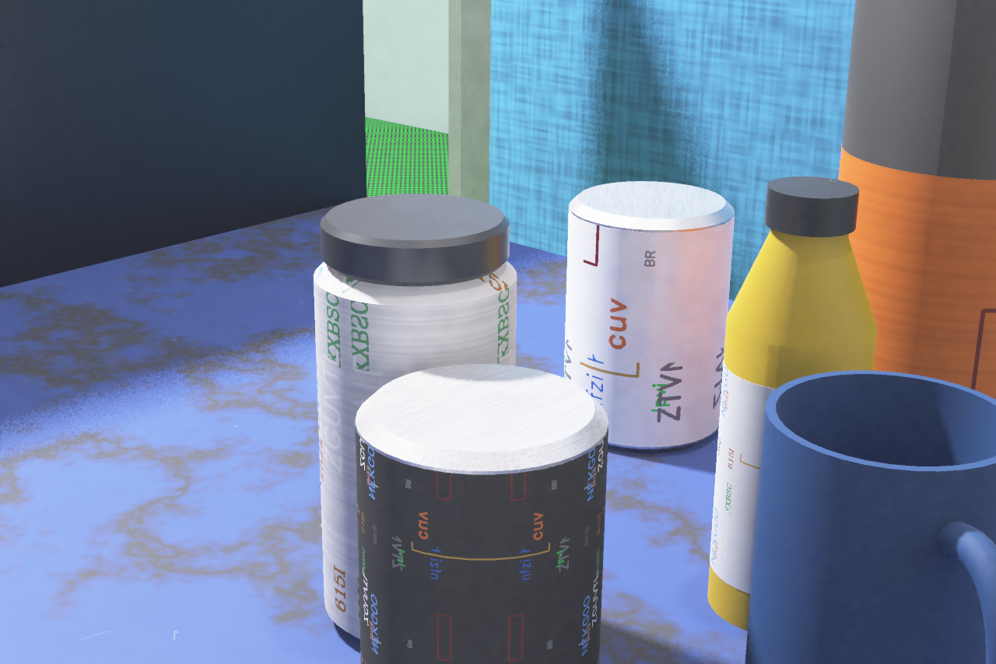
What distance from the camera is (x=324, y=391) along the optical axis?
480mm

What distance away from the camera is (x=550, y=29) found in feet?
3.688

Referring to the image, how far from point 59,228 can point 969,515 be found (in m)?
0.645

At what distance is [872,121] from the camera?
520 mm

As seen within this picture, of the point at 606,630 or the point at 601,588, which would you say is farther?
the point at 606,630

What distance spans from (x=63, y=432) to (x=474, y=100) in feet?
7.600

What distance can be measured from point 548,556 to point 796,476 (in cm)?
7.4

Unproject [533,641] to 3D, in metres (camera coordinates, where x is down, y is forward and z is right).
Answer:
(0.088, 0.413, 0.010)

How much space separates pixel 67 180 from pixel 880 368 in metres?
0.545

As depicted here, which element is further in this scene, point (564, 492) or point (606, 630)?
point (606, 630)

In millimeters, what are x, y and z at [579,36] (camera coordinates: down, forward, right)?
(-225, 1107, 62)

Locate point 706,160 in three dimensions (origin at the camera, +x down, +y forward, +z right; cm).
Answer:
(-12.5, 105.6, 15.2)

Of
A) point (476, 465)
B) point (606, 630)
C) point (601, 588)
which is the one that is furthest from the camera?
point (606, 630)

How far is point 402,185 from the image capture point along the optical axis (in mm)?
4182

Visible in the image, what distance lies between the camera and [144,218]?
0.936 meters

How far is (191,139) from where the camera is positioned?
3.112 feet

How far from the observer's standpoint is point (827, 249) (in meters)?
0.476

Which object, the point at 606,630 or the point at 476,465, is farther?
the point at 606,630

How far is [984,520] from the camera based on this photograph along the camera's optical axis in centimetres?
40.0

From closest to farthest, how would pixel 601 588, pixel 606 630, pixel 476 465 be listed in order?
pixel 476 465, pixel 601 588, pixel 606 630

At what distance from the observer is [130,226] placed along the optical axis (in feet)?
3.049

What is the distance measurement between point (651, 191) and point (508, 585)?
300 millimetres

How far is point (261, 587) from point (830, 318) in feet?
0.755
